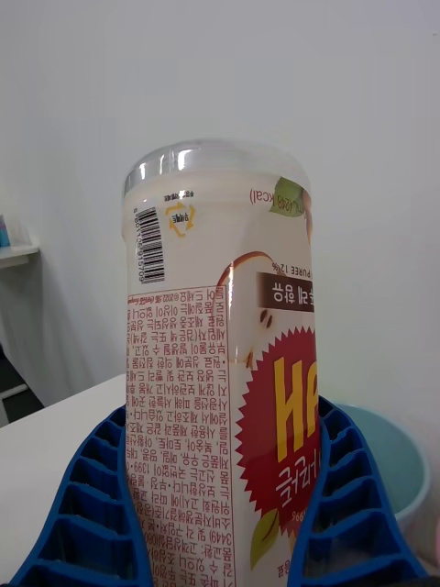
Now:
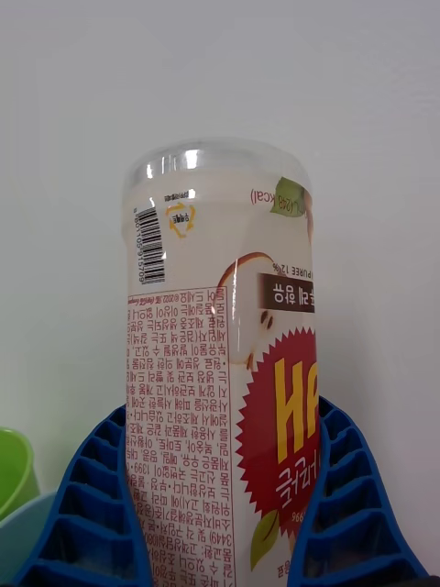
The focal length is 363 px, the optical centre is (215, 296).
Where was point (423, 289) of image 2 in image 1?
out of view
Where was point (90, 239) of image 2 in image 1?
[334, 231]
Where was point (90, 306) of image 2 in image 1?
[324, 281]
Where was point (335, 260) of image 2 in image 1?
out of view
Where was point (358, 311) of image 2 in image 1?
out of view
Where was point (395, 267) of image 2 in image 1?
out of view
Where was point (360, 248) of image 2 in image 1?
out of view
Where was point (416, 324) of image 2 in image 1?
out of view
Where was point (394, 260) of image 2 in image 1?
out of view
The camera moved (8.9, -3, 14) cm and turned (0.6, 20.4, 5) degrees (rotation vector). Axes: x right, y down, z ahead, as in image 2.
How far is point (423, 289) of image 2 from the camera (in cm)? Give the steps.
Same point in image 1: out of view, so can't triangulate
Depth ≈ 22.7 cm
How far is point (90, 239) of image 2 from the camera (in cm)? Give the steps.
Same point in image 1: (334, 231)
Lens distortion: small
Without the rotation = (334, 231) rotated by (-0.6, -20.4, -5) degrees = (195, 234)
Shift in x = 195 - 90 = 105 px
Pixels from centre = 195 - 215 = -20 px
Depth = (focal length · move right - pixels from centre · move ahead) / shift = (363 · 8.9 - (-20) · 14) / 105 = (3230.7 - (-280)) / 105 = 3510.7 / 105 = 33.4 cm
